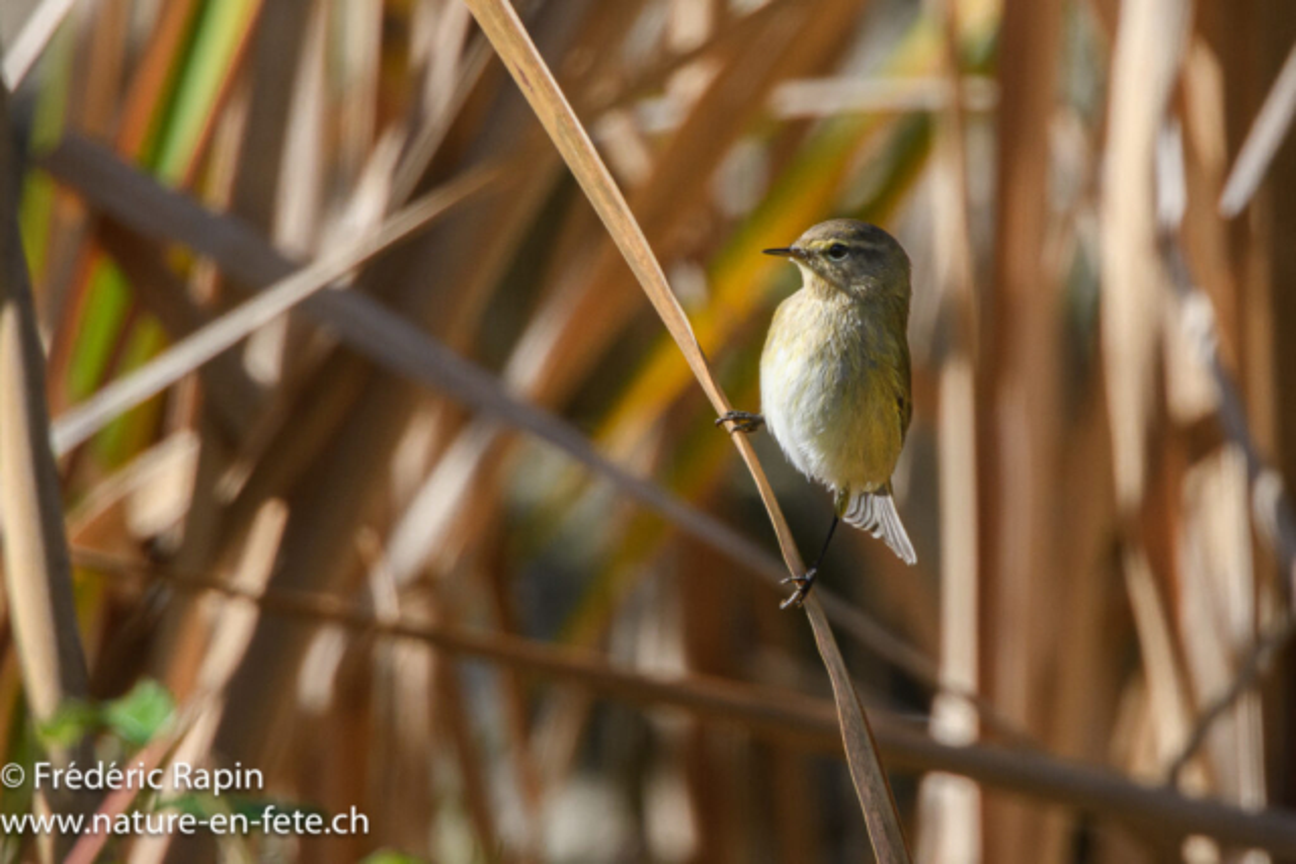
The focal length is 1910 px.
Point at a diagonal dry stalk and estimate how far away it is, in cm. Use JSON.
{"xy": [254, 316], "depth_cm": 43.1}
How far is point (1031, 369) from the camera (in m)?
0.53
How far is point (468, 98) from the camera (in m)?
0.47
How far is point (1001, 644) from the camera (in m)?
0.53
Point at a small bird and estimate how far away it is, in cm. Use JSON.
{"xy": [843, 377], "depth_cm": 46.3}
